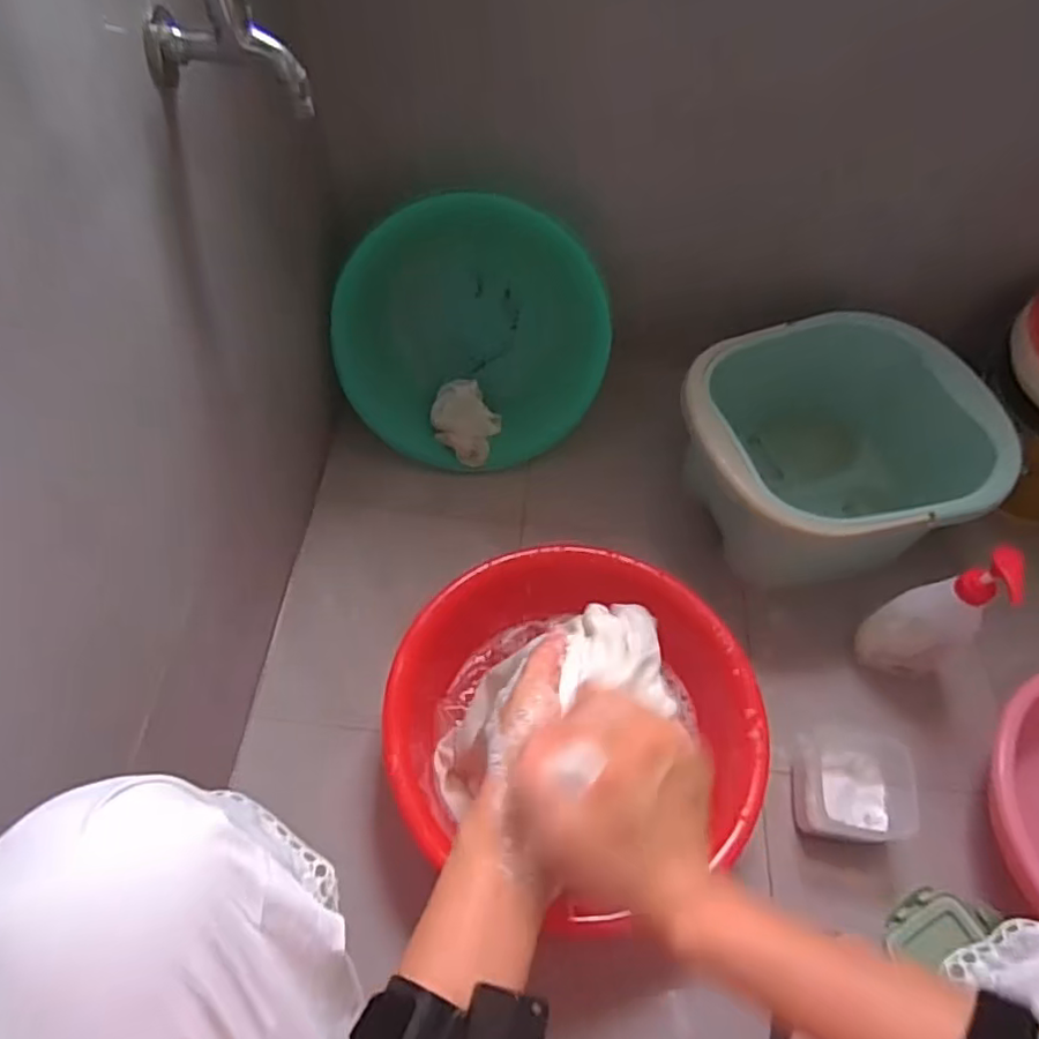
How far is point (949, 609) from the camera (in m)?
0.758
